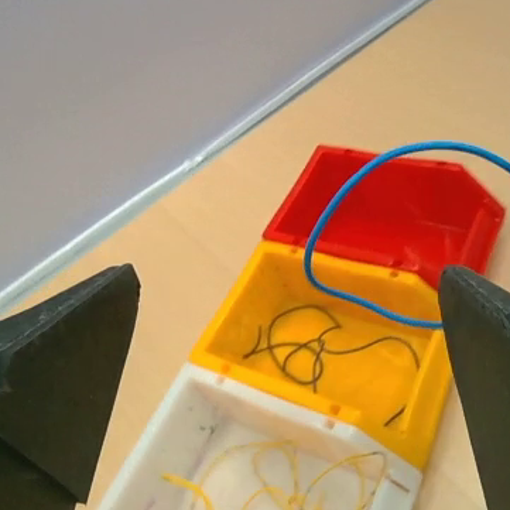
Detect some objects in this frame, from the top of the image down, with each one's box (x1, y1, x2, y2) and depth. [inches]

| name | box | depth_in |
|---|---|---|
| red plastic bin | [264, 146, 504, 290] | 21.0 |
| yellow plastic bin | [189, 242, 452, 469] | 19.4 |
| black cable | [242, 304, 420, 427] | 18.8 |

